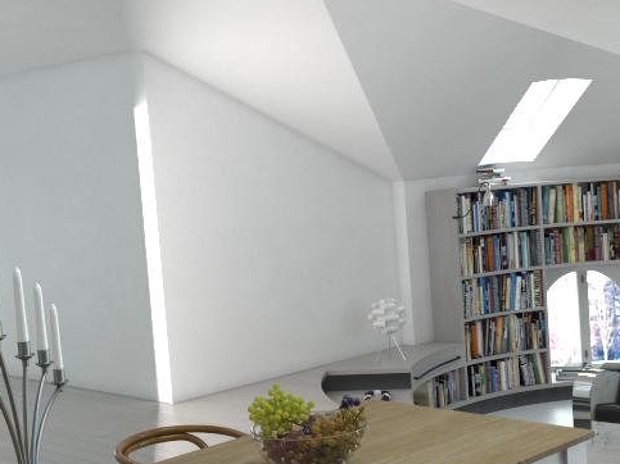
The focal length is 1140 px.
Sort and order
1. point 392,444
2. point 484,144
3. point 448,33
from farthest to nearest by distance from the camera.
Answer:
point 484,144 > point 448,33 > point 392,444

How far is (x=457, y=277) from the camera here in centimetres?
1007

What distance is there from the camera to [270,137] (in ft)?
30.0

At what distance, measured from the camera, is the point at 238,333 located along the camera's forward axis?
8.90m

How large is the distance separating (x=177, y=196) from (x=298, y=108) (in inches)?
45.8

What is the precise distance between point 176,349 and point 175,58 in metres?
2.15

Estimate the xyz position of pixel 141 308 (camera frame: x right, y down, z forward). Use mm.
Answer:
(-1271, 578, 8606)

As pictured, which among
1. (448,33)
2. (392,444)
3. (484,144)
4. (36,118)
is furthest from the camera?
(484,144)

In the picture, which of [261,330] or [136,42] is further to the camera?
[261,330]

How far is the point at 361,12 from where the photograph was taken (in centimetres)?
708

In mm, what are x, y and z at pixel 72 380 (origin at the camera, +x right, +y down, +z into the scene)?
(-1967, 1229, 9422)

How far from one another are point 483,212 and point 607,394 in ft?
7.31

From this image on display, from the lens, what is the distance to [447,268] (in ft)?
33.3

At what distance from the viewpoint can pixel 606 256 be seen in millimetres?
10580

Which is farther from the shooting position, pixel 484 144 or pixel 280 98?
pixel 484 144

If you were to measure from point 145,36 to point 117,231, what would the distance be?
5.20 ft

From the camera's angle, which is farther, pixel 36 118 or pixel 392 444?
pixel 36 118

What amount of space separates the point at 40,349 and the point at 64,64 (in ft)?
20.7

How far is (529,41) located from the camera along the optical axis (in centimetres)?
865

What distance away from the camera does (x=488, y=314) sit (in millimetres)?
10291

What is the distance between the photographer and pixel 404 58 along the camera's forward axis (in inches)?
312

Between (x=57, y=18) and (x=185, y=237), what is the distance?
1829 mm

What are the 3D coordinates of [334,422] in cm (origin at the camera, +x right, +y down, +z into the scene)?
(7, 56, 335)
